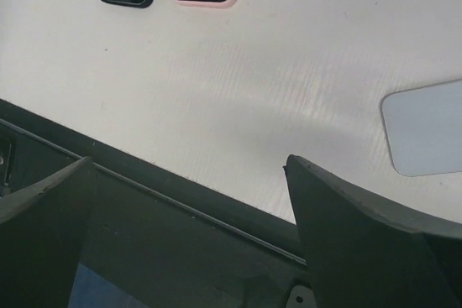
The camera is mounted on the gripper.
Sideways distance, fingertips to the pale blue flat slab @ column 429, row 140?
(a) 19.0 centimetres left
(b) 19.0 centimetres right

b

What is the depth value of the pale blue flat slab @ column 429, row 140?
(a) 62.1 centimetres
(b) 26.1 centimetres
(c) 40.3 centimetres

b

